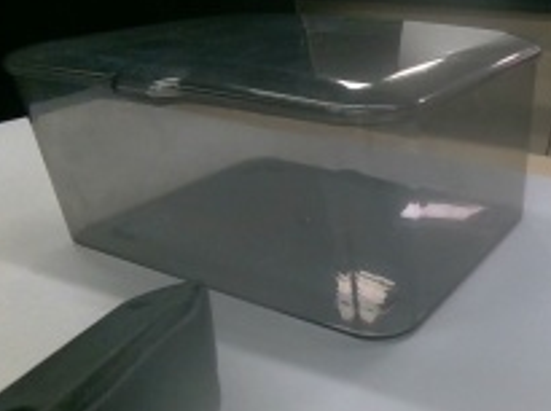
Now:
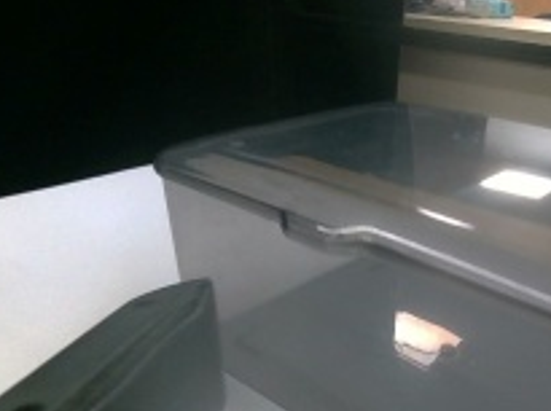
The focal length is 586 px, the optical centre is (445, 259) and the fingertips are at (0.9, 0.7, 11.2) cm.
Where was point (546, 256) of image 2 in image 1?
[314, 74]
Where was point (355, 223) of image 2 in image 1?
[171, 75]
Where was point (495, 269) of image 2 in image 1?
[276, 88]
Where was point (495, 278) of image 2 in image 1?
[275, 93]
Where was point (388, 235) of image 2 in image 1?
[198, 80]
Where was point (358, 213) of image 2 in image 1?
[176, 69]
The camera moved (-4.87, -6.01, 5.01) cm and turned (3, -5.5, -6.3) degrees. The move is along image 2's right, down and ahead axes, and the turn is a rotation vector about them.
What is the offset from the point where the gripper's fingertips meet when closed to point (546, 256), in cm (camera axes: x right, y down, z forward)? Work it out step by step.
Match in image 1: (314, 74)
Lens distortion: small
Corrected for the turn = (314, 74) rotated by (-3, 5.5, 6.3) degrees = (392, 100)
Shift in y = 100 - 256 = -156 px
Pixels from centre = 100 - 259 = -159 px
Depth = (focal length * move down - pixels from centre * move ahead) / shift = (586 * (-6.01) - (-159) * 5.01) / (-156) = (-3521.86 - (-796.59)) / (-156) = -2725.27 / (-156) = 17.5 cm
Right of the camera = (x - centre x) * depth / focal length = (546 - 445) * 17.5 / 586 = 3.0 cm
Down from the camera = (y - centre y) * depth / focal length = (256 - 259) * 17.5 / 586 = -0.1 cm
From the fingertips = (right, down, depth) - fingertips = (3.0, -0.1, 17.5) - (0.9, 0.7, 11.2) = (2.1, -0.8, 6.3) cm
Between the fingers? no
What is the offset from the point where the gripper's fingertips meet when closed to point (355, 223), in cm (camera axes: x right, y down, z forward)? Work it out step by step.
Match in image 1: (171, 75)
Lens distortion: small
Corrected for the turn = (171, 75) rotated by (-3, 5.5, 6.3) degrees = (259, 90)
Shift in y = 90 - 223 = -133 px
Pixels from centre = 90 - 259 = -169 px
Depth = (focal length * move down - pixels from centre * move ahead) / shift = (586 * (-6.01) - (-169) * 5.01) / (-133) = (-3521.86 - (-846.69)) / (-133) = -2675.17 / (-133) = 20.1 cm
Right of the camera = (x - centre x) * depth / focal length = (355 - 445) * 20.1 / 586 = -3.1 cm
Down from the camera = (y - centre y) * depth / focal length = (223 - 259) * 20.1 / 586 = -1.2 cm
From the fingertips = (right, down, depth) - fingertips = (-3.1, -1.2, 20.1) - (0.9, 0.7, 11.2) = (-4.0, -1.9, 8.9) cm
Between the fingers? no
